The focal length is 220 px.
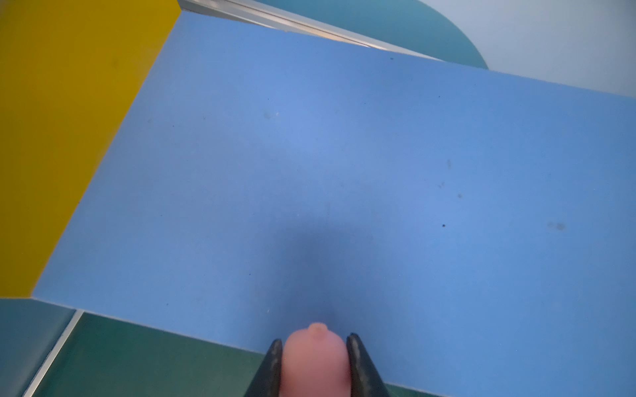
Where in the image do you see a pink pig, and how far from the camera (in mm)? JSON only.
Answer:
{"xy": [315, 368], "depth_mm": 77}

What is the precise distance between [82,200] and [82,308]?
2.10 inches

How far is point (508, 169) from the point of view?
0.457 feet

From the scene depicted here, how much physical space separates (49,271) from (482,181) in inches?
9.49

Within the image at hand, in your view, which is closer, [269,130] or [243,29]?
[269,130]

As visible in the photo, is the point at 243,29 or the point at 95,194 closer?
the point at 95,194

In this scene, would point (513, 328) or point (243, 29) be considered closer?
point (513, 328)

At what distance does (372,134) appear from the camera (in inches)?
5.59

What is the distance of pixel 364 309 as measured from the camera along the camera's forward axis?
11.3cm

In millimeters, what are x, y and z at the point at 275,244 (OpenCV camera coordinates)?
(-20, 13, 120)

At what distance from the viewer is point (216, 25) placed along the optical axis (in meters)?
0.16

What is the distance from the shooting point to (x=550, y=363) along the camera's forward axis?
109 millimetres

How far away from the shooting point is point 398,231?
125mm

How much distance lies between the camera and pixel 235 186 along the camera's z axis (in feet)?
0.42

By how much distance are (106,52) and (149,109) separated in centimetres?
3.0

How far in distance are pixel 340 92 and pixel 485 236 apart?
0.398 feet

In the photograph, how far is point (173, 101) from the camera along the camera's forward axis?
142mm

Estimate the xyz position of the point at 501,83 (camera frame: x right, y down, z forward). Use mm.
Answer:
(134, -90, 159)
